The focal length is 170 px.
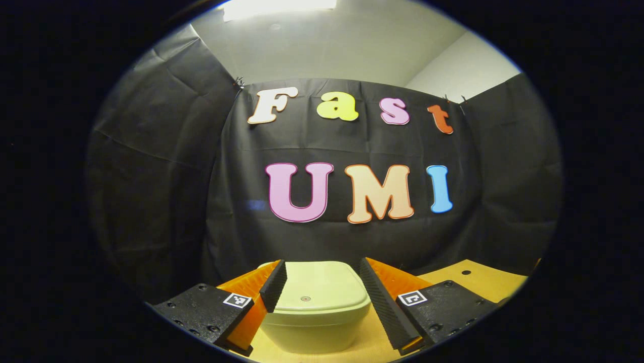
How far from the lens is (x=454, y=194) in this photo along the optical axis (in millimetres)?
656

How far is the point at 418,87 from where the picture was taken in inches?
49.92

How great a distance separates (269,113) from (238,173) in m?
0.393

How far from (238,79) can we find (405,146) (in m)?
1.111

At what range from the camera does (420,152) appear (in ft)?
2.361

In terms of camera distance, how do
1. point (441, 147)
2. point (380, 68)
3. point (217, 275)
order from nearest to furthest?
point (217, 275), point (441, 147), point (380, 68)

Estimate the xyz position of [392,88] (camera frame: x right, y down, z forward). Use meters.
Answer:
(0.455, -0.678, 0.797)

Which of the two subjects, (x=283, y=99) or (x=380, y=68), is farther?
(x=380, y=68)

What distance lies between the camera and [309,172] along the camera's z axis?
69.5 cm

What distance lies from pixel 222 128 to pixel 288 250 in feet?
2.594

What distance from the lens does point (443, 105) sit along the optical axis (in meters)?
0.741

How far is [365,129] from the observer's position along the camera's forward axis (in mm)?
761

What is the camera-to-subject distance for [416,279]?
0.267 ft

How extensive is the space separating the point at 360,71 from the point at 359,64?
0.123 m

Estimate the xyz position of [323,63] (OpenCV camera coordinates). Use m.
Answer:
(0.014, -1.514, 1.335)

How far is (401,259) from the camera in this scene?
642mm

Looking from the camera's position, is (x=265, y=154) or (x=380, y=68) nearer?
(x=265, y=154)

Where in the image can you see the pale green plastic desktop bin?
(315, 307)
